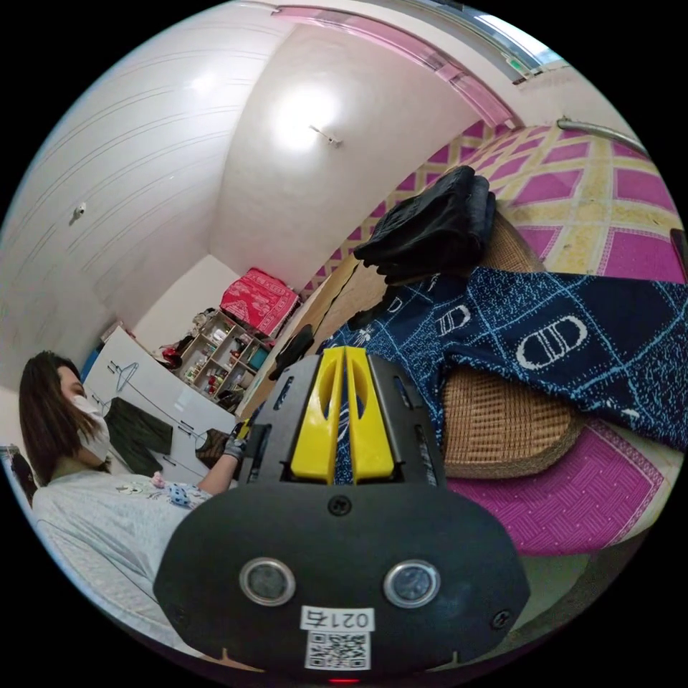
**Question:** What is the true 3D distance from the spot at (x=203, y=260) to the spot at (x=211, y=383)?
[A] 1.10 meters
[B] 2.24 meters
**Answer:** B

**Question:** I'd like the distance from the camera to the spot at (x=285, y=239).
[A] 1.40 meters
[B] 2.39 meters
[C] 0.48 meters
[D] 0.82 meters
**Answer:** B

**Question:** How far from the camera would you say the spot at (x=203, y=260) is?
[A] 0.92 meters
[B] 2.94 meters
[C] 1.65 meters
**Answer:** B

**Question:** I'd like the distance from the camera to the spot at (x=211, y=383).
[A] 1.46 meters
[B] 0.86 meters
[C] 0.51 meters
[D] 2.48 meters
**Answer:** D

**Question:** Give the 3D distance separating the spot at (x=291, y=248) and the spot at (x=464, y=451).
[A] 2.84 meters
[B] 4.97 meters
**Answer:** A

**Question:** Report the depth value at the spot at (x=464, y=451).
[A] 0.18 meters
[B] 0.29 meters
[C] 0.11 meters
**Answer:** A

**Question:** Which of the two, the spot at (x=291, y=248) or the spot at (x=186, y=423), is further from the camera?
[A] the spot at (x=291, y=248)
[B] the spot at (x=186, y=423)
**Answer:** A

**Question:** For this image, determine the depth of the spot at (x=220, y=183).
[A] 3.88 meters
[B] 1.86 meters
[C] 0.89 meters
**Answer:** B

